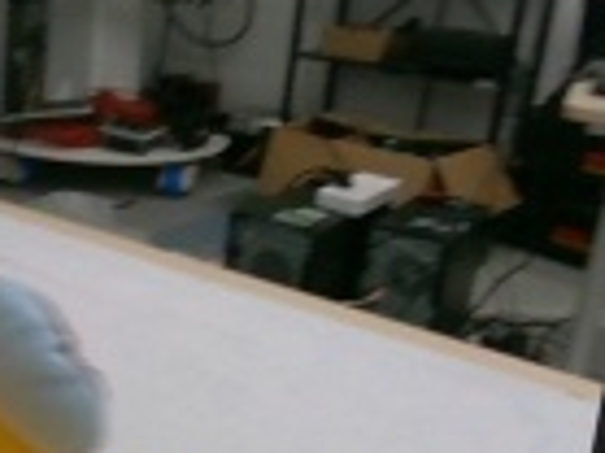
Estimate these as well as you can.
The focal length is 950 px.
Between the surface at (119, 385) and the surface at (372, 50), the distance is 294 cm.
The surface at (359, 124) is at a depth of 349 cm.
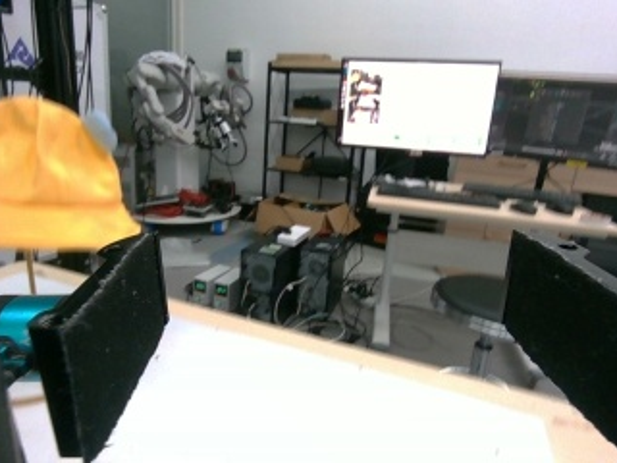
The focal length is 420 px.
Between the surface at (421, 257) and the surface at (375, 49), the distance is 191 cm.
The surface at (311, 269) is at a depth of 189 cm.
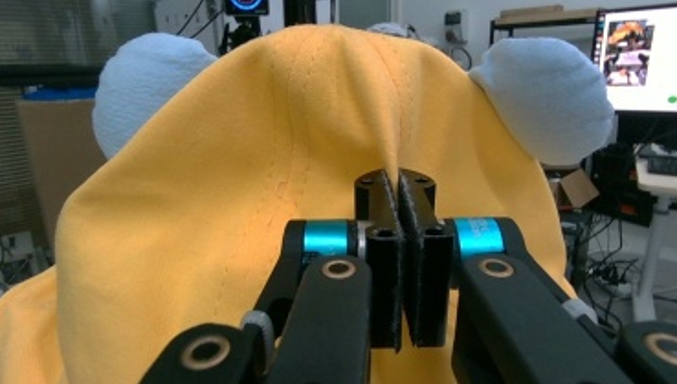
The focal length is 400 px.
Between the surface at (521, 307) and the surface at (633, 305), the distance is 186 cm.
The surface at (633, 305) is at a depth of 149 cm.
